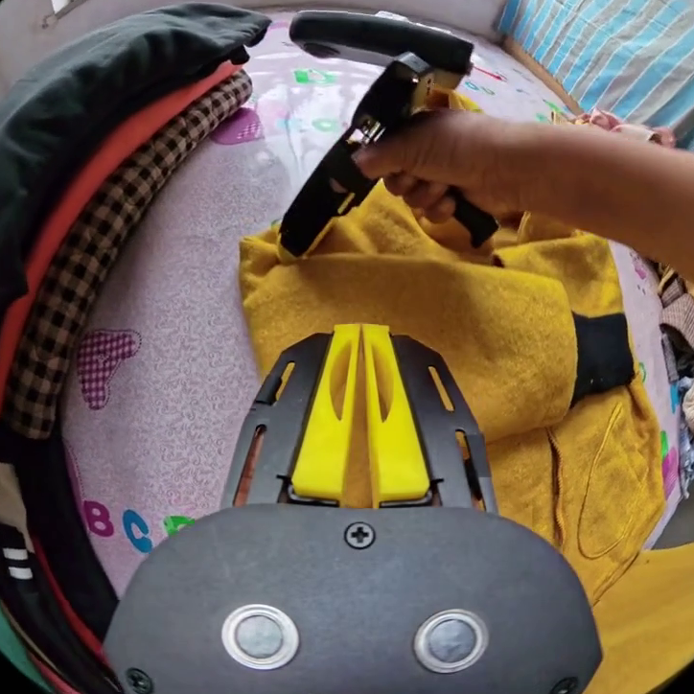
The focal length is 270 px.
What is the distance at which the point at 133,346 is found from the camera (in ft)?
0.750

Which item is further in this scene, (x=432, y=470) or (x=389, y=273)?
(x=389, y=273)

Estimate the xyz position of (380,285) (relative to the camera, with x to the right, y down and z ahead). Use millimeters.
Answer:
(27, -51, 218)

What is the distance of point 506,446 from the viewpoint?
0.247 m

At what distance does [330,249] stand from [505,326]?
0.607ft

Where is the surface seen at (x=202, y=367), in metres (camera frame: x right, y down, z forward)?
(-0.139, 0.021, 0.239)

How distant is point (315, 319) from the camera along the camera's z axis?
0.719 feet

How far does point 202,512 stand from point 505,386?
0.970 feet

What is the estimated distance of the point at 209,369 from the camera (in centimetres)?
24.0

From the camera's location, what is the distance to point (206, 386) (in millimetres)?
235

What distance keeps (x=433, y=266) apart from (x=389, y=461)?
0.643 ft

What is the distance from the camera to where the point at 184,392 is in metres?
0.228

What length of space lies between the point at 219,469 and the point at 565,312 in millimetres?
358

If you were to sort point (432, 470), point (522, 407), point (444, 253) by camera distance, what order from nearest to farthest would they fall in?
point (432, 470), point (522, 407), point (444, 253)

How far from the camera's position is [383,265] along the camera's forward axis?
0.217m

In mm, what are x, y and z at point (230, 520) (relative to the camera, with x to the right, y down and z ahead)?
(-26, 39, 50)

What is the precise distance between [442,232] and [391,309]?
0.140m

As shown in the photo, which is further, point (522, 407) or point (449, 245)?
point (449, 245)

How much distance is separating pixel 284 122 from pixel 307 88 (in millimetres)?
152

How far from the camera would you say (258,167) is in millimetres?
313

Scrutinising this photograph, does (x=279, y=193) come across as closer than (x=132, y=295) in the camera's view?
No

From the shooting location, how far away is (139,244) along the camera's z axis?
255mm

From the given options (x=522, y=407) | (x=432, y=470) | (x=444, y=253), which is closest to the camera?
(x=432, y=470)
